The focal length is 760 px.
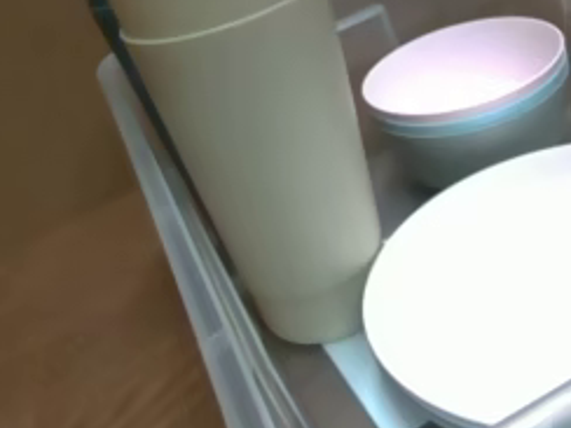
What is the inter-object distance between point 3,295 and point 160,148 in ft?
0.88

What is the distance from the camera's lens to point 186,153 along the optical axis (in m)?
0.32

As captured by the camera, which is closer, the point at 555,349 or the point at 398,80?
the point at 555,349

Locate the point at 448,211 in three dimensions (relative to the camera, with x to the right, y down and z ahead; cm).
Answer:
(8.2, -0.2, 37.7)

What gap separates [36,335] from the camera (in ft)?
1.61

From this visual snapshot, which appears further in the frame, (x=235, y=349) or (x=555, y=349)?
(x=555, y=349)

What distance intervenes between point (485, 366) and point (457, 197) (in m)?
0.11

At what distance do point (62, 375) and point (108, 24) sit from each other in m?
0.20

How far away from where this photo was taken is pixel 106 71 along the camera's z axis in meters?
0.44

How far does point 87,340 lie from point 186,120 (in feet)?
0.69

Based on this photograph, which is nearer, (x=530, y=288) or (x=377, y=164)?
(x=530, y=288)

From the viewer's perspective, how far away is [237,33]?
0.919ft

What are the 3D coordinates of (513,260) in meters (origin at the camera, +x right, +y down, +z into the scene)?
(0.105, 0.021, 0.346)

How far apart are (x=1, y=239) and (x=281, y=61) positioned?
401mm

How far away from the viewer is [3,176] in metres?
0.60

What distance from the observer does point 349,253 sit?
351 mm

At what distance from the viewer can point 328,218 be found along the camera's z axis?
33.6 centimetres

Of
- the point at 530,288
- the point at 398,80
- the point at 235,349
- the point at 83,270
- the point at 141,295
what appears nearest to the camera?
the point at 235,349

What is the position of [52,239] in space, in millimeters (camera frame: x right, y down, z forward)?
(-178, 19, 601)

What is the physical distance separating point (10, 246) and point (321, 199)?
0.37m

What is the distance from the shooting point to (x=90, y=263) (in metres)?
0.55

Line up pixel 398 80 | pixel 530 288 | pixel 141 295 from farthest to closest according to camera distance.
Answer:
pixel 141 295 → pixel 398 80 → pixel 530 288

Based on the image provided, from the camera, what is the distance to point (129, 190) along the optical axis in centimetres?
62.9
